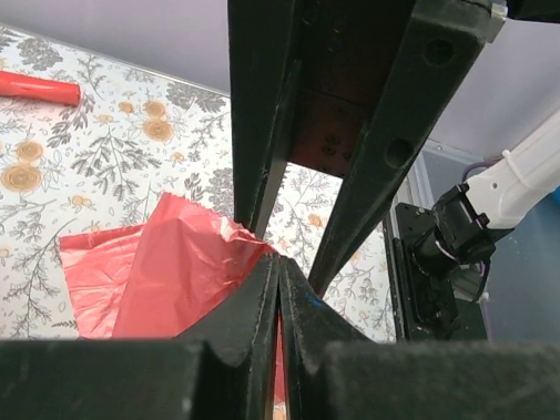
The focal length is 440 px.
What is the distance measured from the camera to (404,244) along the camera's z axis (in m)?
0.63

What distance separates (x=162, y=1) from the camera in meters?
0.62

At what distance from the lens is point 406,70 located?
0.12 meters

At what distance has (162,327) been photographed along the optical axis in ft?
0.55

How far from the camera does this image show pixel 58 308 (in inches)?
16.52

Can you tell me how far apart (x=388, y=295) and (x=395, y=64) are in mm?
488

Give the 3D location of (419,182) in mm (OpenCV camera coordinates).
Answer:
(239, -47, 742)

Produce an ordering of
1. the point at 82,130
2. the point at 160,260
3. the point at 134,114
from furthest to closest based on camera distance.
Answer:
the point at 134,114 → the point at 82,130 → the point at 160,260

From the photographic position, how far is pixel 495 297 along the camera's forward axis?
64.6 centimetres

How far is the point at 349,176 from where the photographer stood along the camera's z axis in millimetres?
147

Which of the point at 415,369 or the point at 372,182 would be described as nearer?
the point at 415,369

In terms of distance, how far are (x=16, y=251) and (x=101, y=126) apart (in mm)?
201

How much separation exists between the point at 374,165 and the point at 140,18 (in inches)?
23.99

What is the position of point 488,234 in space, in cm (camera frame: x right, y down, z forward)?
(24.7, 2.9, 51.1)

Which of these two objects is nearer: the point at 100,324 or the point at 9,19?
the point at 100,324

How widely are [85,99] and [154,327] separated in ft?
1.66

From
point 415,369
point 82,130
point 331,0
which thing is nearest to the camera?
point 415,369

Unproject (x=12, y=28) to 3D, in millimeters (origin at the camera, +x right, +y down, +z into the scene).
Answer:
(-378, -257, 612)

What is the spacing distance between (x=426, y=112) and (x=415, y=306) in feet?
1.60

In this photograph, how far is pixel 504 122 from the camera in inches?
31.22

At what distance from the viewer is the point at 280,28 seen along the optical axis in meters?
0.13

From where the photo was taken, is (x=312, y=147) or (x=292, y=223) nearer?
(x=312, y=147)
